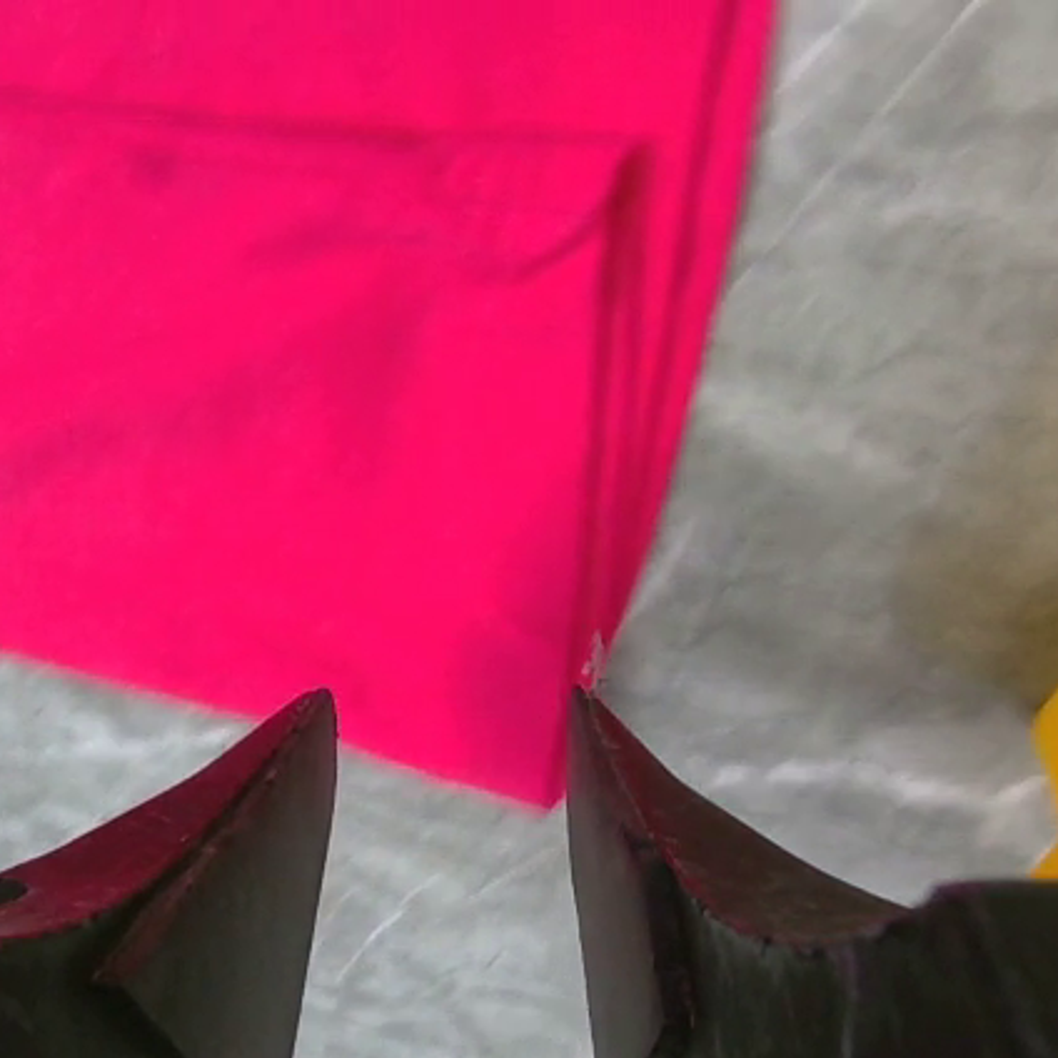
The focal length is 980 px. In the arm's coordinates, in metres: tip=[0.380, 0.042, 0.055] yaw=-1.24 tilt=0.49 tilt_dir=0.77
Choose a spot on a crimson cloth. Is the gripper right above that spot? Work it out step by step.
Crimson cloth: pixel (208, 350)
Spot straight below the gripper: (498, 612)
Error right in the image ≈ -0.056 m
Error up in the image ≈ 0.044 m
Image right, in the arm's axes = (cos(yaw), sin(yaw)) = (cos(-1.24), sin(-1.24)) = (0.325, -0.946)
Image up, in the arm's axes = (-sin(yaw), cos(yaw)) = (0.946, 0.325)
Move = error right · image right + error up · image up = -0.056 · (0.325, -0.946) + 0.044 · (0.946, 0.325) = (0.023, 0.067) m
New position = tip + move = (0.380, 0.042) + (0.023, 0.067) = (0.403, 0.109) m
Distance to move = √(0.023² + 0.067²) = 0.071 m
Lined up (within 0.02 m)? 0.071 ≥ 0.02, so no
